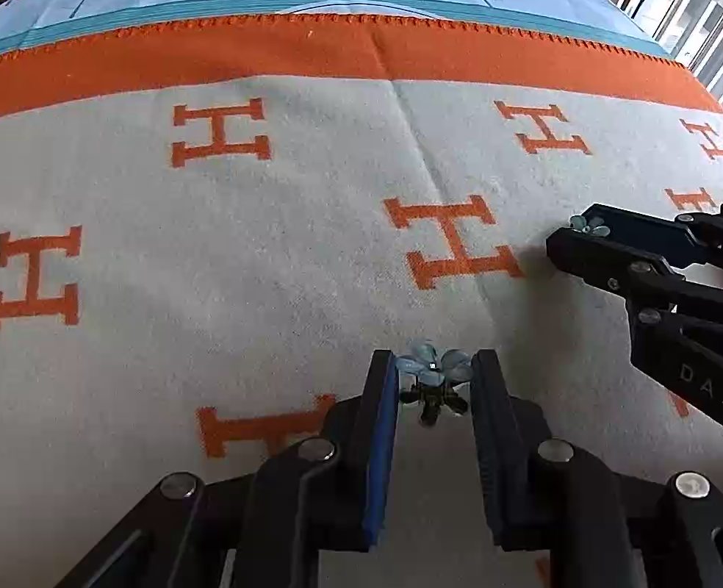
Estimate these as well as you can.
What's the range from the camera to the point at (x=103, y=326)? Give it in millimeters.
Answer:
142 millimeters
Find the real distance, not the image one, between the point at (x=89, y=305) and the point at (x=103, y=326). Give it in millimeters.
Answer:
11 millimeters
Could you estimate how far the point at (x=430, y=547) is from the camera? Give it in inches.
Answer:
4.8 inches
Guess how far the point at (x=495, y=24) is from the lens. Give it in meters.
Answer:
0.284 meters
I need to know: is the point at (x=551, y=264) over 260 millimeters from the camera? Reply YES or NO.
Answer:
NO
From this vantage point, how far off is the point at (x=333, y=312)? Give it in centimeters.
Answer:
15.6 centimeters
